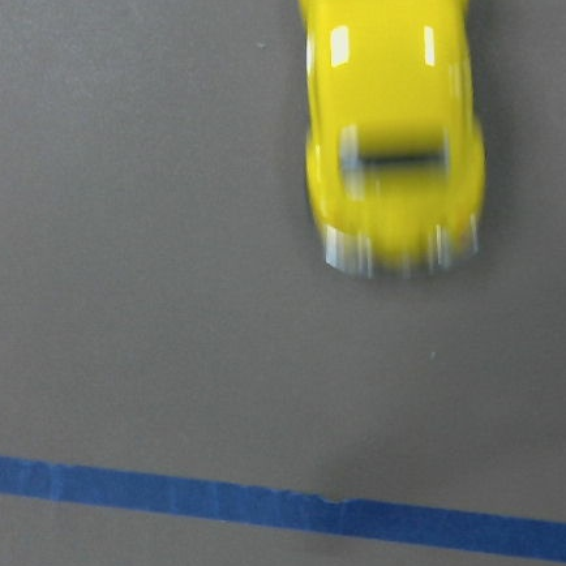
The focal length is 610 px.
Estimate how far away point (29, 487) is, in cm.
17.2
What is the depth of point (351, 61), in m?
0.15
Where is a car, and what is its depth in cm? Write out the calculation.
Pixel: (391, 127)
Opposite edges: (309, 118), (472, 109)
Span in pixels = √((472 − 309)² + (118 − 109)²) = 163 px
Actual span ≈ 4.2 cm
Distance from the camera = focal length × actual span ÷ span in pixels = 610 × 4.2 ÷ 163 = 15.7 cm
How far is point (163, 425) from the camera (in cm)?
17.3
